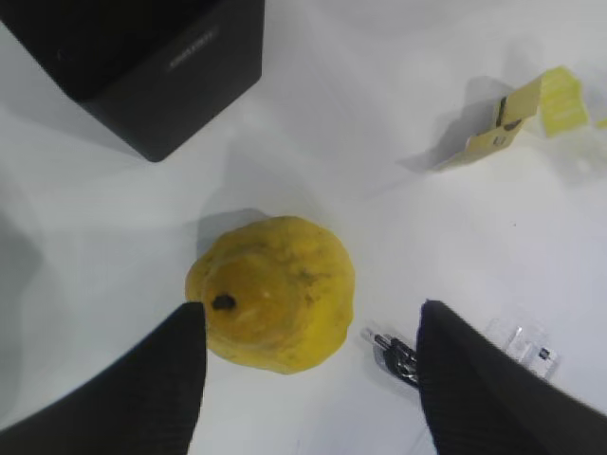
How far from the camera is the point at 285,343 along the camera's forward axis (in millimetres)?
171

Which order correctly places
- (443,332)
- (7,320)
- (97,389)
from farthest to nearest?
1. (7,320)
2. (443,332)
3. (97,389)

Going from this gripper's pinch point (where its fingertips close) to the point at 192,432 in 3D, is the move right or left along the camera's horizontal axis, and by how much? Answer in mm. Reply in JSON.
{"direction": "left", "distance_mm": 28}

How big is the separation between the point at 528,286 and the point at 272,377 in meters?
0.143

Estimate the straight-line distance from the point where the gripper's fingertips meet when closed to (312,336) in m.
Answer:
0.061

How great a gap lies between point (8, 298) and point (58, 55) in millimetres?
143

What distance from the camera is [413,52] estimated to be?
0.251 m

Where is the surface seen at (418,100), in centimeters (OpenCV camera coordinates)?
(6.2, -6.0, 25.0)

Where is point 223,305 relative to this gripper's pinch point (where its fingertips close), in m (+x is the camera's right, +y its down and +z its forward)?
(-0.028, -0.002, 0.029)

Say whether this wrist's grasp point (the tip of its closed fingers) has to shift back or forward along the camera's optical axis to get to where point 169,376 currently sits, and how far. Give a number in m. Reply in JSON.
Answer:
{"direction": "back", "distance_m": 0.030}

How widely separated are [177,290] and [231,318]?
0.292 feet

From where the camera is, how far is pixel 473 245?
0.249 meters

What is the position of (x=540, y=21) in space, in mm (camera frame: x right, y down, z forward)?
(131, -106, 261)

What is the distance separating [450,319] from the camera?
106 millimetres

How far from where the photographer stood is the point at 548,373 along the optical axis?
0.250m

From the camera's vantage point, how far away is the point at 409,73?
25.1 cm

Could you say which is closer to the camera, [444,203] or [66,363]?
[66,363]

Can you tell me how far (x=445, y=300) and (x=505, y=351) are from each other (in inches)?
1.65

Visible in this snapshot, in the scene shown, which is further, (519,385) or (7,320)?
(7,320)

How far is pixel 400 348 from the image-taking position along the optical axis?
0.234 metres

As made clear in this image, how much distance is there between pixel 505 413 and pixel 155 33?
0.126 meters

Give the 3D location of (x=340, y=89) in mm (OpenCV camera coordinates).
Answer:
(19, -64, 246)

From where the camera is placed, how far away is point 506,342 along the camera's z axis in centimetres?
24.8

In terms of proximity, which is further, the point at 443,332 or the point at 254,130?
the point at 254,130

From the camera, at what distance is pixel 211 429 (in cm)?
22.8

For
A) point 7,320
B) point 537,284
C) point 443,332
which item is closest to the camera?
point 443,332

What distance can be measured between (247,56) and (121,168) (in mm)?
86
